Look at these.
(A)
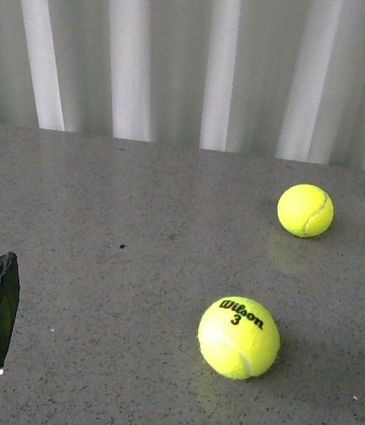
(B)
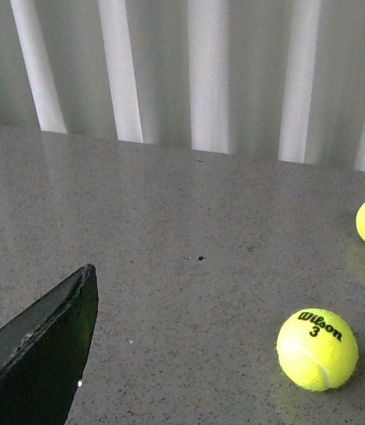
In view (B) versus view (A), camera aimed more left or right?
Left
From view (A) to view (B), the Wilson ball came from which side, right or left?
Left
